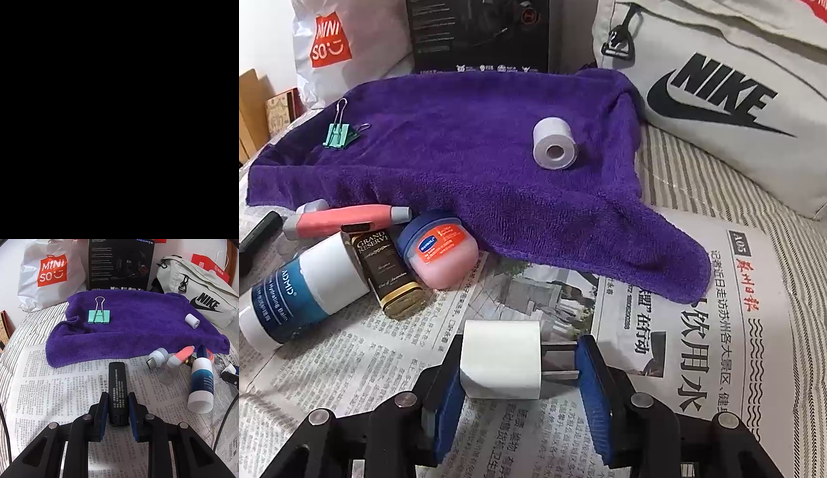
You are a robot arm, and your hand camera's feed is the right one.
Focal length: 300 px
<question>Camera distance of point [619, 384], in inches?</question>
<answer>roughly 3.2 in</answer>
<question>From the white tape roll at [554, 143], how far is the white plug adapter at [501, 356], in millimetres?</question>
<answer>roughly 143 mm</answer>
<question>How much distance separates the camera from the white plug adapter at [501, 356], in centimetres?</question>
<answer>roughly 9.7 cm</answer>
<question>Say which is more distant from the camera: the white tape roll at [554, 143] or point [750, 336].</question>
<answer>the white tape roll at [554, 143]</answer>
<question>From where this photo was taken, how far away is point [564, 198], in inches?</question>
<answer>roughly 5.3 in</answer>
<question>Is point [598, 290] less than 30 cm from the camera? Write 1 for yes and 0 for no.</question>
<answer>1</answer>
